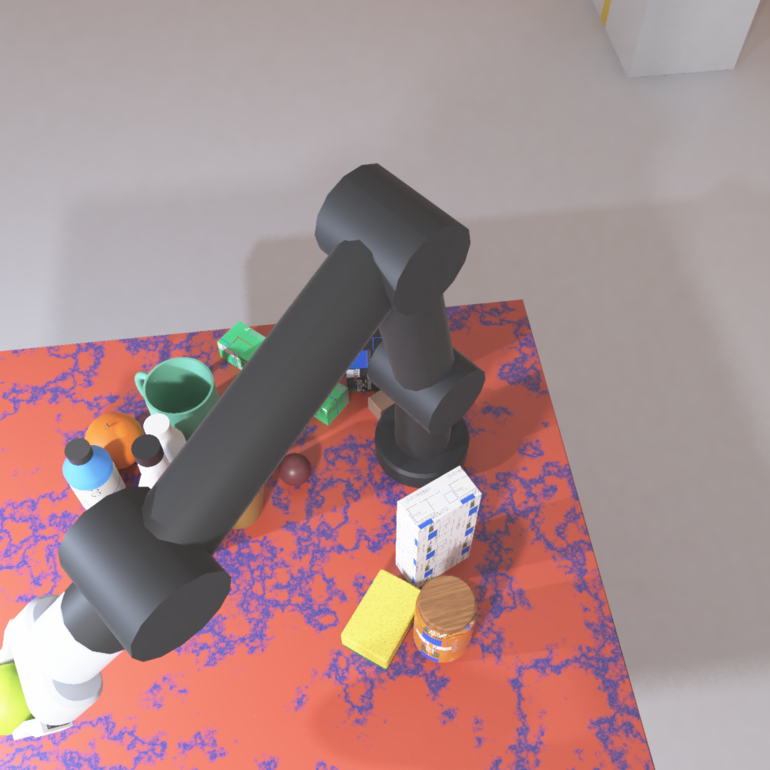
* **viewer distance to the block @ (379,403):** 115.9 cm
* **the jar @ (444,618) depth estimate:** 90.8 cm
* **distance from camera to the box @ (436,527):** 92.2 cm
